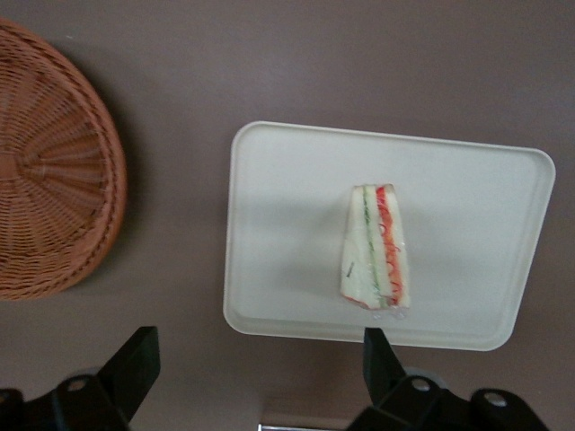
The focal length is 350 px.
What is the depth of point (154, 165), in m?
0.405
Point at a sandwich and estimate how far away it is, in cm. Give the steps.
Location: (376, 246)
Edge pixels: (371, 185), (375, 309)
Size in pixels = √((375 − 371)² + (309 − 185)²) = 124 px
Physical size ≈ 14.1 cm
Depth = focal length × physical size / size in pixels = 350 × 14.1 / 124 = 39.8 cm
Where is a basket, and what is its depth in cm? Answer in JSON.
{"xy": [54, 180], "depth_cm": 39.5}
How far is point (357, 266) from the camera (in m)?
0.388
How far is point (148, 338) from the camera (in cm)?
13.7
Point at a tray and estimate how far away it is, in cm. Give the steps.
Location: (287, 233)
Edge pixels: (228, 225), (534, 253)
Size in pixels = √((534 − 228)² + (253 − 225)²) = 307 px
Physical size ≈ 38.4 cm
Depth = focal length × physical size / size in pixels = 350 × 38.4 / 307 = 43.8 cm
